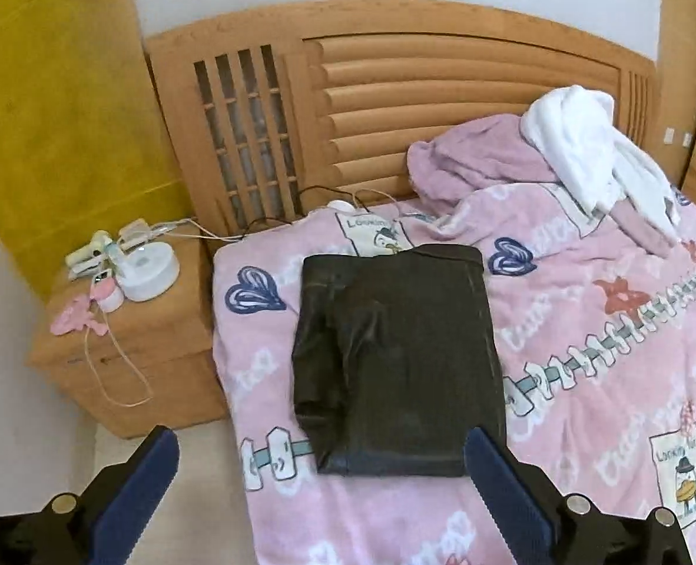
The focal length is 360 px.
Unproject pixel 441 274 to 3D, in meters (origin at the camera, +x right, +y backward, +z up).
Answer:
(0.067, -0.251, 0.007)

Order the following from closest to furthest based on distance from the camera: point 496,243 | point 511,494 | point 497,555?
point 511,494 → point 497,555 → point 496,243

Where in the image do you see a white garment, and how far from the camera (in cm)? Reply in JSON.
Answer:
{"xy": [585, 143], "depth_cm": 34.4}

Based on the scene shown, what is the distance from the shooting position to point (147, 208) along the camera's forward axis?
0.425 m

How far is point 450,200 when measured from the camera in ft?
1.204

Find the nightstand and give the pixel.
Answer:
(138,361)

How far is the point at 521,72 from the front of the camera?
369mm

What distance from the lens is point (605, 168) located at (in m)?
0.350

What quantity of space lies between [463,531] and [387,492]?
0.152 feet

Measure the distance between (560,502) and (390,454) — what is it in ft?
0.372

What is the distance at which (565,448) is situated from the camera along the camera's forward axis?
17.4cm

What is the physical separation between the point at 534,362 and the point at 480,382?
62 millimetres

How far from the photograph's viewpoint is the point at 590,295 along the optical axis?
0.274 meters

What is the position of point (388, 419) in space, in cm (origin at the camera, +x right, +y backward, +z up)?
(2.2, -17.8, -7.1)

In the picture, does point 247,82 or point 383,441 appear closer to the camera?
point 383,441

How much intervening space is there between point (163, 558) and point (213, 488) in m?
0.133

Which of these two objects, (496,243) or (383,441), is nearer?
(383,441)

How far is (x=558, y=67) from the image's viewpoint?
1.225ft

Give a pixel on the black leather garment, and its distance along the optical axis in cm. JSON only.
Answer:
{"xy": [402, 361], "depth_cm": 20.2}

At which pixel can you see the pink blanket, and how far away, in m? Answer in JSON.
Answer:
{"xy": [609, 407], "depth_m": 0.193}

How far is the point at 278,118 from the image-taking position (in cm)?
35.7
